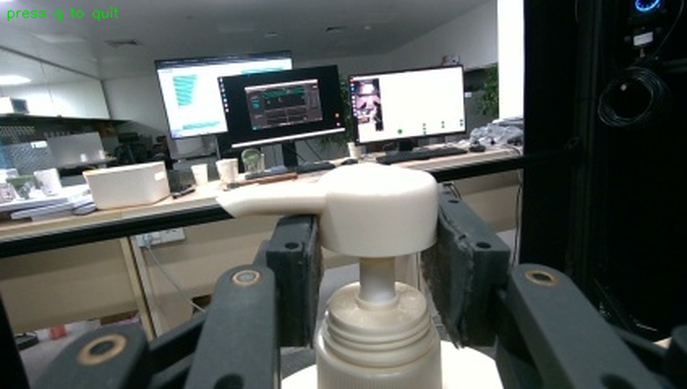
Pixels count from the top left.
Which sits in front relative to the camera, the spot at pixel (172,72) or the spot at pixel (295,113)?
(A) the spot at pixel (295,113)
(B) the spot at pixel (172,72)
(A) the spot at pixel (295,113)
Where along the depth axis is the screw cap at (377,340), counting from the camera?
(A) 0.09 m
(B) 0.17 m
(A) 0.09 m
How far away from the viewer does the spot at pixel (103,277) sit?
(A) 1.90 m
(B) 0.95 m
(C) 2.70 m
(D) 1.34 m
(D) 1.34 m
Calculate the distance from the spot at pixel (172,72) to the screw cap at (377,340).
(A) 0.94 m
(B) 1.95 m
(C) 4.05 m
(C) 4.05 m
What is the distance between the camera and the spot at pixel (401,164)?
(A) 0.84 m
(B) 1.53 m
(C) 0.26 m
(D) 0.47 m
(B) 1.53 m
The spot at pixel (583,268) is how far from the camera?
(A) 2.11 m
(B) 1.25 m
(B) 1.25 m
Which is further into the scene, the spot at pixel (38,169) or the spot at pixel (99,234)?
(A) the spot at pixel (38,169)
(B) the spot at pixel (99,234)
(A) the spot at pixel (38,169)
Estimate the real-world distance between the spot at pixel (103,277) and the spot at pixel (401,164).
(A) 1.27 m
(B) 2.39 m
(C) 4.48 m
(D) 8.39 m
(A) 1.27 m
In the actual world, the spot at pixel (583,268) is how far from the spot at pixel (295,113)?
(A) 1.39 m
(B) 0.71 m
(A) 1.39 m
